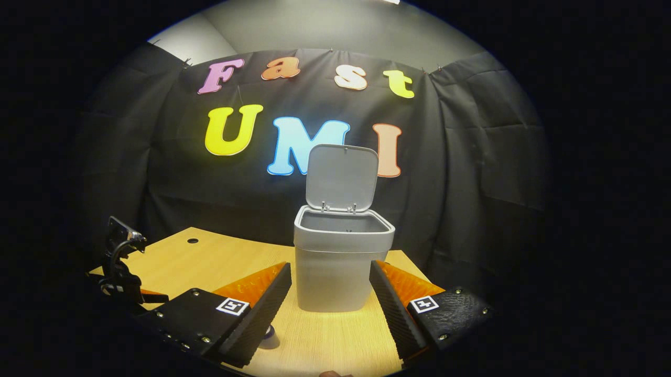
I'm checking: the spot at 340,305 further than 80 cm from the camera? No.
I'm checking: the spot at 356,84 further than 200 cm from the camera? No.
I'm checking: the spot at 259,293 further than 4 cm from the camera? Yes.
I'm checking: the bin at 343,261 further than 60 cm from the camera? No.
